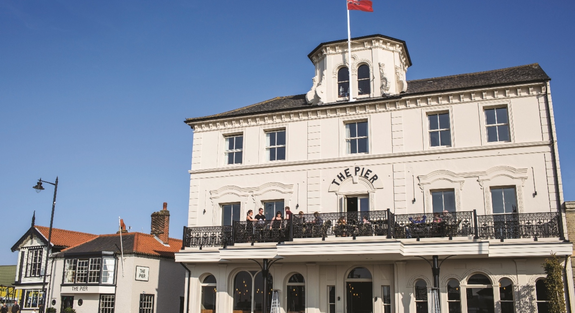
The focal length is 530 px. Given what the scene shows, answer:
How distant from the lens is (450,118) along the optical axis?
2241 cm

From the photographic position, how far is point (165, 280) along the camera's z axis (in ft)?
99.4

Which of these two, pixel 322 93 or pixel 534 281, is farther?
pixel 322 93

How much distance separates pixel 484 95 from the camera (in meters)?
22.0

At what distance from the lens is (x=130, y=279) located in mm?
28438

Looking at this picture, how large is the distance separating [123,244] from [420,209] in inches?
683

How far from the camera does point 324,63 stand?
1006 inches

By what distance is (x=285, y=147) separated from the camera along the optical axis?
24719 millimetres

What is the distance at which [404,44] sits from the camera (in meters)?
25.3

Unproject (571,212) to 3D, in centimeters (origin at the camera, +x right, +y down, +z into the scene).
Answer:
(1046, 206, 1955)

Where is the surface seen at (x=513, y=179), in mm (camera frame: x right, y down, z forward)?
(8858, 906, 20750)

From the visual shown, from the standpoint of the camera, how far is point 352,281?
22172mm

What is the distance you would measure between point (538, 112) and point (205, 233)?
14.9 meters

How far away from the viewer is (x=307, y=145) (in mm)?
24344

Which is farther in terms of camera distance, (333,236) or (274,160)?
(274,160)

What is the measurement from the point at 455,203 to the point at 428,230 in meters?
2.16

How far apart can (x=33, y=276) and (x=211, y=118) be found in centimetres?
1647

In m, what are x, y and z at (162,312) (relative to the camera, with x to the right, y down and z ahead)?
(-6.97, 8.71, 29.53)

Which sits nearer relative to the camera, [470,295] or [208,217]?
[470,295]

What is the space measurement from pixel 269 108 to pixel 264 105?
3.61 feet

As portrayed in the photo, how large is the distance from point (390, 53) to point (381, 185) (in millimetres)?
6608
